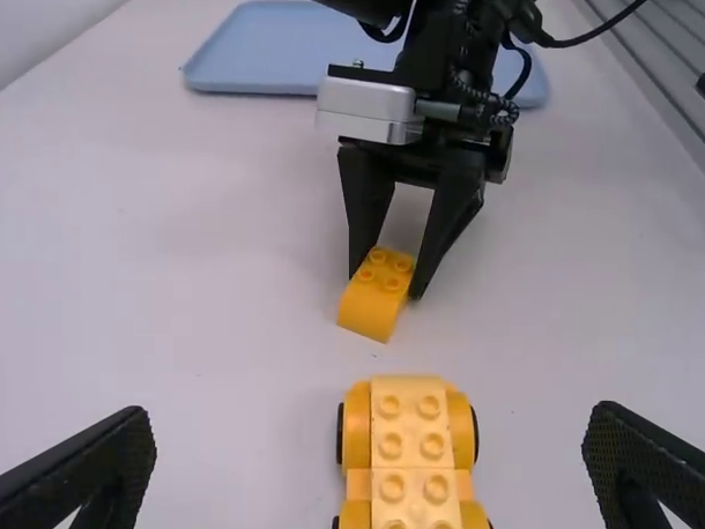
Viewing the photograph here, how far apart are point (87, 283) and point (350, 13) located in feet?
0.751

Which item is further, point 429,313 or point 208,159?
point 208,159

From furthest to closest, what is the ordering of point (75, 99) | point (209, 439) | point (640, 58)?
point (640, 58) > point (75, 99) > point (209, 439)

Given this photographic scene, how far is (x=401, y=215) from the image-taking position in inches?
13.03

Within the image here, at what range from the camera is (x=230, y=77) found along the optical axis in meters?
0.481

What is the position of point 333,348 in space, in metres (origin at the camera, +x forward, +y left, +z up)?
(0.251, 0.010, -0.047)

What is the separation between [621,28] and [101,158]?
617 mm

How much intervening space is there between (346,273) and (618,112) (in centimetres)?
34.7

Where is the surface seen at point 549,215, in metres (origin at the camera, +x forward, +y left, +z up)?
(0.330, -0.146, 0.037)

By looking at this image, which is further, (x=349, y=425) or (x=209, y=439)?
(x=209, y=439)

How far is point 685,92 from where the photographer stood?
0.431 m

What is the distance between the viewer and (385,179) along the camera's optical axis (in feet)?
0.887

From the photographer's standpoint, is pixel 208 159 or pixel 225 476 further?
pixel 208 159

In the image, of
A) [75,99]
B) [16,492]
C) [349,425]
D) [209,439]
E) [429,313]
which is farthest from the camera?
[75,99]

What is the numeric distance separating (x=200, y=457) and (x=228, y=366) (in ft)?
0.159

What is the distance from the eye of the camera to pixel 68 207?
34.0cm

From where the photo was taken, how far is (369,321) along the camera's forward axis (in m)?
0.251

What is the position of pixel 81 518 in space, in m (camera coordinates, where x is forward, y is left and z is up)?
(0.082, 0.049, -0.046)

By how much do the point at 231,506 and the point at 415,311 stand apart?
5.48 inches

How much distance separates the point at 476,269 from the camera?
0.292m

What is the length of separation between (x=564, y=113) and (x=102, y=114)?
1.478ft

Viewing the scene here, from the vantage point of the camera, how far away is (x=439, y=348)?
25.0 cm

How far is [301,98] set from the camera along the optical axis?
18.06 inches
